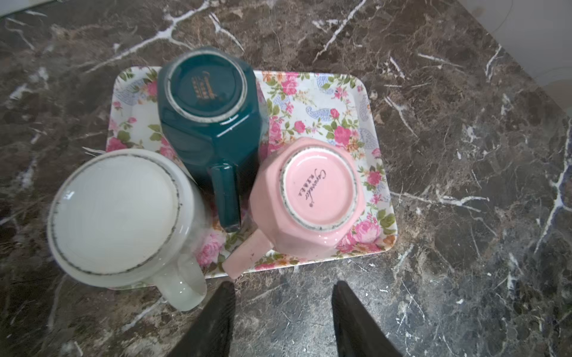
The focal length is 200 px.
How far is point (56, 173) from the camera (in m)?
0.197
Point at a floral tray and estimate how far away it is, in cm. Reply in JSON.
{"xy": [318, 104], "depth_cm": 26.5}
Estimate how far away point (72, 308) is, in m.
0.173
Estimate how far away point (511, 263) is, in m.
0.258
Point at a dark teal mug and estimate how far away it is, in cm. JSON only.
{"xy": [213, 120], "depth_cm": 11.4}
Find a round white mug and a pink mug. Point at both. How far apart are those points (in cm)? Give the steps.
Round white mug: at (130, 217), depth ~ 12.2 cm
Pink mug: at (307, 195), depth ~ 11.6 cm
Gap across the image ~ 10.8 cm
Depth gap = 12.2 - 11.6 = 0.6 cm
Distance = sqrt(gap across the image**2 + depth gap**2) = sqrt(10.8**2 + 0.6**2) = 10.8 cm
